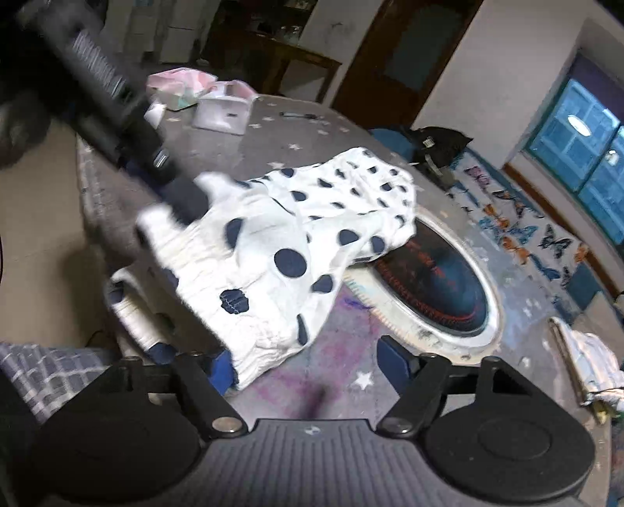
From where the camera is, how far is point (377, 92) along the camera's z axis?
237.0 cm

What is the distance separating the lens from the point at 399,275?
0.327 meters

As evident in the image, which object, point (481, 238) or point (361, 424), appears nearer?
point (361, 424)

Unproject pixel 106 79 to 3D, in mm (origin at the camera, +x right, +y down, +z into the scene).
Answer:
(-76, -70, 70)

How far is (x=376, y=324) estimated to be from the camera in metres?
0.253

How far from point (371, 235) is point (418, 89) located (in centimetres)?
256.1

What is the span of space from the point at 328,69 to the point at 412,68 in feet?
2.753

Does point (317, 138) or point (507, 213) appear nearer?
point (317, 138)

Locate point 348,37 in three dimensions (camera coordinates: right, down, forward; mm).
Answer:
(367, -2274, 2169)

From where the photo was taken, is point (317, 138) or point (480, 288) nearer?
point (480, 288)

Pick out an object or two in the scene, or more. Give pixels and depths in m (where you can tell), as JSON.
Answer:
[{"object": "oval dark inset", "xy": [437, 273], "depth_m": 0.368}, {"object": "grey star-patterned table cover", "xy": [296, 390], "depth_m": 0.182}, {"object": "pen", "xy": [298, 115], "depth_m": 0.609}, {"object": "butterfly-patterned mat", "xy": [519, 230], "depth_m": 1.546}, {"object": "black bag", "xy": [437, 142]}]

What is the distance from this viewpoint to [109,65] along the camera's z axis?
2.68 inches

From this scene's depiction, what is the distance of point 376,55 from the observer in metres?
2.196

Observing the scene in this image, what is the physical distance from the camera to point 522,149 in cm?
198.8

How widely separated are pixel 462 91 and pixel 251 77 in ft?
8.431

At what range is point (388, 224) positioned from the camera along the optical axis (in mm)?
308

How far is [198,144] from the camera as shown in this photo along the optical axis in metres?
0.354

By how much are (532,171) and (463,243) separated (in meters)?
2.342
